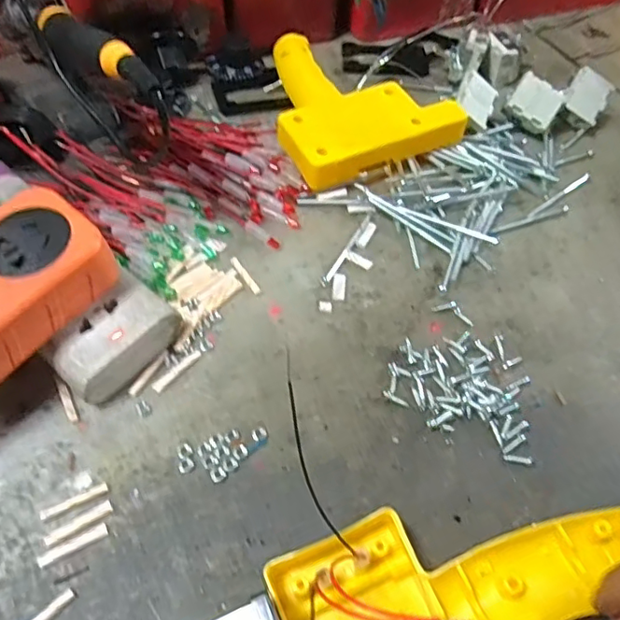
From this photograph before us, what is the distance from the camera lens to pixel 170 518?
0.845 ft

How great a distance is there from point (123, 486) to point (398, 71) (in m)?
0.395

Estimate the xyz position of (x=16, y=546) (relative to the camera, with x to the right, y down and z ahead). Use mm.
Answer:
(-129, 104, 247)

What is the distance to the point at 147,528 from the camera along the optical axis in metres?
0.255

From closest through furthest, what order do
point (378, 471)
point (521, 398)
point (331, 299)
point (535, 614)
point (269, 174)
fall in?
point (535, 614) < point (378, 471) < point (521, 398) < point (331, 299) < point (269, 174)

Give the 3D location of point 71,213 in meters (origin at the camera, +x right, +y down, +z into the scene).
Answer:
(-0.117, -0.047, 0.275)

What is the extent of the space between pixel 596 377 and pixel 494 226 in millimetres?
118

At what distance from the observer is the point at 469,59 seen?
0.462 meters

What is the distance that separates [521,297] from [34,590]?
11.86 inches

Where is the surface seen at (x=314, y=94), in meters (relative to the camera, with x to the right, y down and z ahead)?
(0.003, -0.159, 0.413)

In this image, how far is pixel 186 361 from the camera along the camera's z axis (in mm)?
306

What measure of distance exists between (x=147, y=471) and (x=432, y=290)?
194 mm

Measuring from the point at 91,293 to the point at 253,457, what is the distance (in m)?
0.114

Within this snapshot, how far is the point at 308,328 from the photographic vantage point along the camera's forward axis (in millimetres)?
326

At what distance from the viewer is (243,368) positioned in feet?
1.010

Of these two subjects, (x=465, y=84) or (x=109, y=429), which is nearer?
(x=109, y=429)

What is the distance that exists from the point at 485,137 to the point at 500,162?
0.097 feet

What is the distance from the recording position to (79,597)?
0.237 meters

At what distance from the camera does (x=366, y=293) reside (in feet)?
1.126

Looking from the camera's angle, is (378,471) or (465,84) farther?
(465,84)

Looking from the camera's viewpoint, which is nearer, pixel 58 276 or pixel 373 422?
pixel 58 276

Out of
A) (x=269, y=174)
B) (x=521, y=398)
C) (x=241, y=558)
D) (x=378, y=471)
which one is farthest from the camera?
(x=269, y=174)

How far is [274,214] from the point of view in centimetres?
37.3
